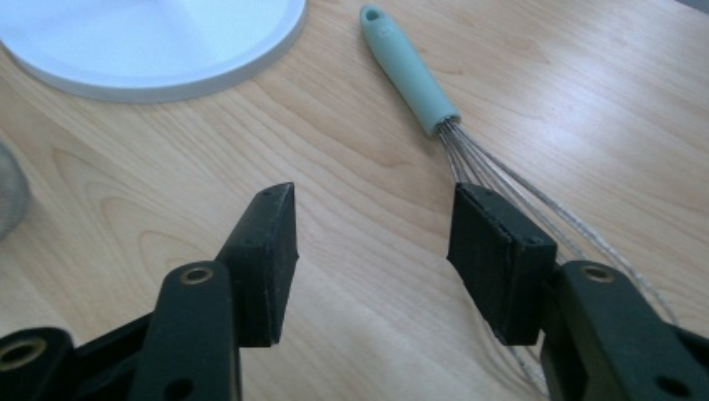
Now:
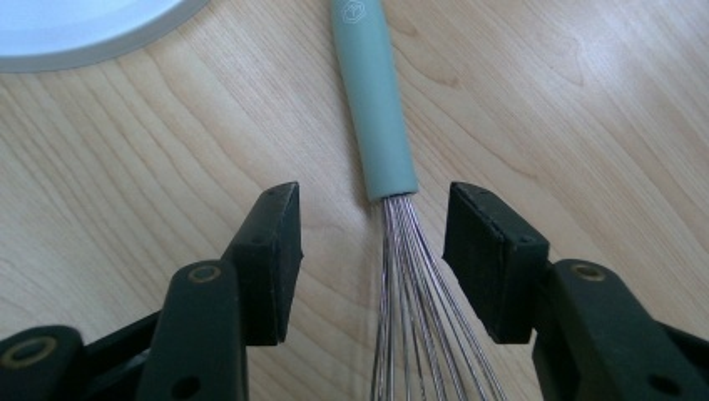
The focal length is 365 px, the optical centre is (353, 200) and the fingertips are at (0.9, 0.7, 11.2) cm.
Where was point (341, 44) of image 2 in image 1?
[380, 51]
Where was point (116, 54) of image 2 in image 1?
[233, 83]
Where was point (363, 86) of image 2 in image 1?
[404, 66]
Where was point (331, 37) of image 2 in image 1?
[370, 59]
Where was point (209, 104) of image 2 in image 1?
[299, 102]
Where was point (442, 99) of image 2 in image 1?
[455, 81]
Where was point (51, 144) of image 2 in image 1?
[197, 138]
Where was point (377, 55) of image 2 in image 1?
[407, 49]
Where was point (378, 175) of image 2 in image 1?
[427, 111]
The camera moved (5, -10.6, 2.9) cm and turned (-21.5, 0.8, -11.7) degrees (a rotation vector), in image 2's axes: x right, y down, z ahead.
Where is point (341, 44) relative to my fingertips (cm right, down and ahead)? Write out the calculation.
Match in image 1: (380, 51)
Lens distortion: small
Without the rotation = (380, 51) rotated by (21.5, -0.8, 11.7) degrees = (436, -135)
Disparity in y = -135 - 44 = -179 px
Pixels from centre = -135 - 200 = -335 px
Depth = (focal length × move down - pixels from centre × move ahead) / disparity = (365 × (-10.6) - (-335) × 2.9) / (-179) = (-3869 - (-971.5)) / (-179) = -2897.5 / (-179) = 16.2 cm
Right of the camera = (x - centre x) × depth / focal length = (341 - 353) × 16.2 / 365 = -0.5 cm
Down from the camera = (y - centre y) × depth / focal length = (44 - 200) × 16.2 / 365 = -6.9 cm
From the fingertips = (right, down, depth) - fingertips = (-0.5, -6.9, 16.2) - (0.9, 0.7, 11.2) = (-1.4, -7.6, 5.0) cm
Would closing now pinch that exact spot? no
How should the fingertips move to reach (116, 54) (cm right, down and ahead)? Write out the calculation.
Match in image 1: (233, 83)
Lens distortion: small
Without the rotation = (233, 83) rotated by (21.5, -0.8, 11.7) degrees = (246, -130)
Disparity in y = -130 - 54 = -184 px
Pixels from centre = -130 - 200 = -330 px
Depth = (focal length × move down - pixels from centre × move ahead) / disparity = (365 × (-10.6) - (-330) × 2.9) / (-184) = (-3869 - (-957)) / (-184) = -2912 / (-184) = 15.8 cm
Right of the camera ≈ -10.4 cm
Down from the camera ≈ -6.4 cm
From the fingertips = (right, down, depth) - fingertips = (-10.4, -6.4, 15.8) - (0.9, 0.7, 11.2) = (-11.3, -7.1, 4.6) cm
Would closing now pinch that exact spot? no
